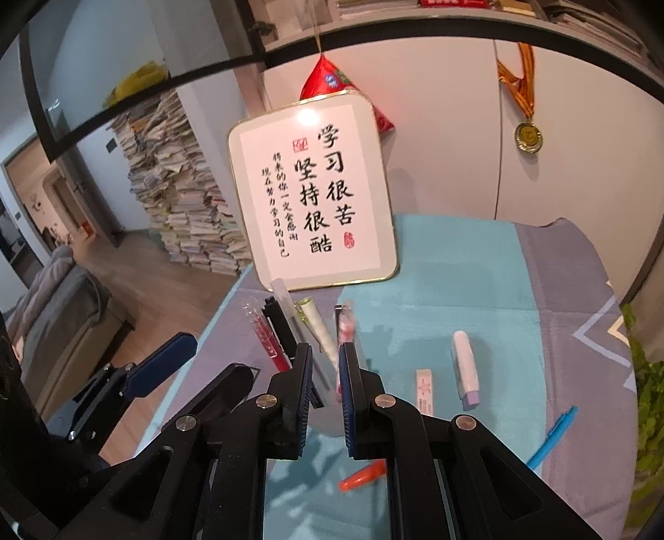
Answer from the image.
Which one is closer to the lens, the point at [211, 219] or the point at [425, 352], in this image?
The point at [425, 352]
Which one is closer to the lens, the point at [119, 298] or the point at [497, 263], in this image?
The point at [497, 263]
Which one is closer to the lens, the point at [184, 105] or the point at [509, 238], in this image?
The point at [509, 238]
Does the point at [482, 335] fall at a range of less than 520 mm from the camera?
Yep
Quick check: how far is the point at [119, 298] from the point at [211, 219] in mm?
Approx. 1202 mm
